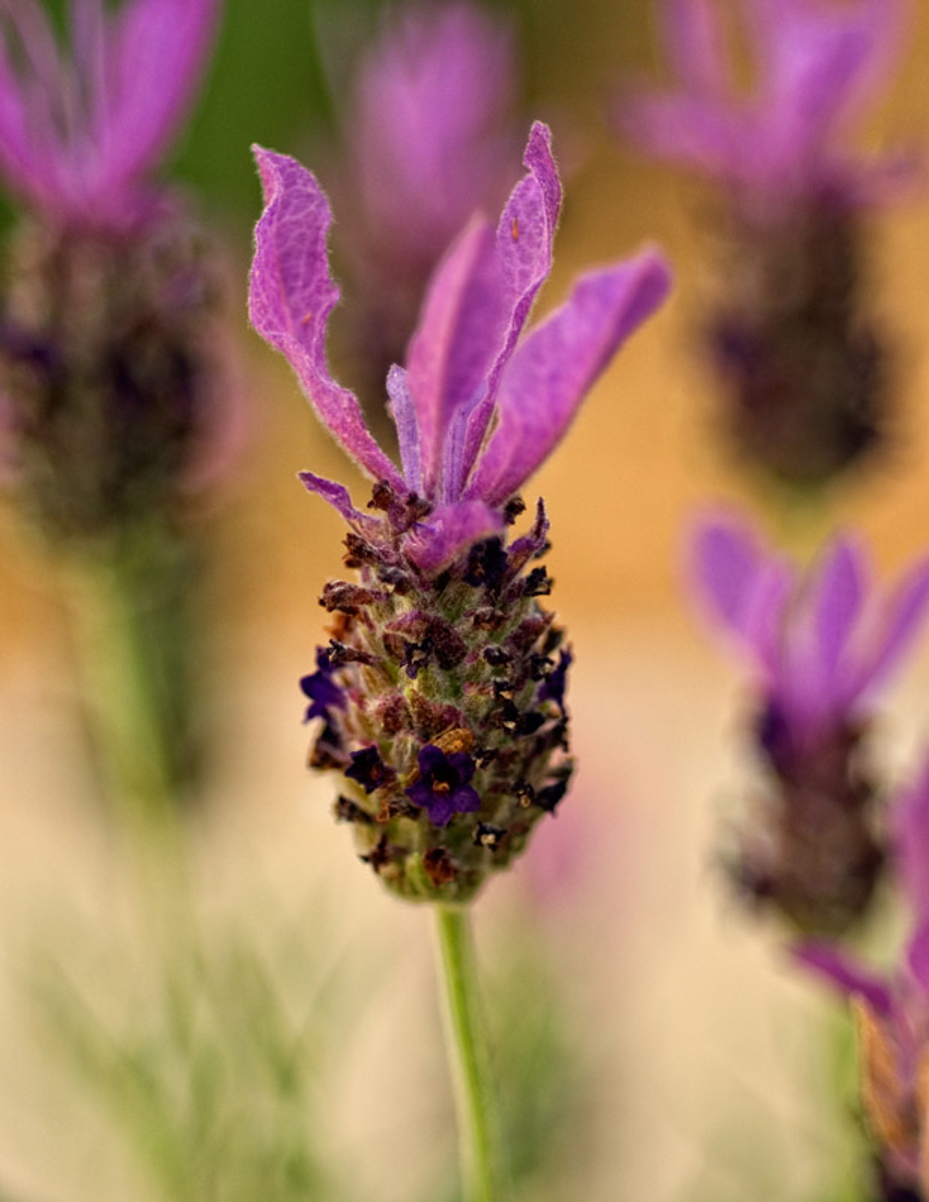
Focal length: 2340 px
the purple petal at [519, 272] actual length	22 millimetres
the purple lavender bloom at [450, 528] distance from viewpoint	141 millimetres
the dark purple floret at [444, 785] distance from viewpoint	148 millimetres
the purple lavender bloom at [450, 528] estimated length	49 millimetres
